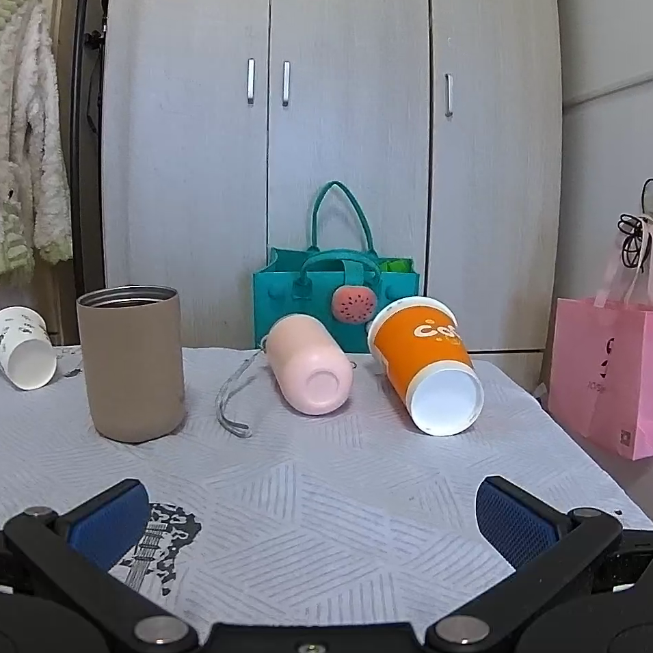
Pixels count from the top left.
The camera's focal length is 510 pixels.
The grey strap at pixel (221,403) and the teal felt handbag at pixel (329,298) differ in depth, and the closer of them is the grey strap.
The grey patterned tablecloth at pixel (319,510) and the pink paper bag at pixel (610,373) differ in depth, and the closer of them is the grey patterned tablecloth.
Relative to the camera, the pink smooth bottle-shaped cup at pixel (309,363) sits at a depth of 39.5 centimetres.
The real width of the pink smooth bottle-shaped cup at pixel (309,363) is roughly 5.8 centimetres.
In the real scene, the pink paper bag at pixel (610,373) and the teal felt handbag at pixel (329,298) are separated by 54.0 centimetres, point to point.
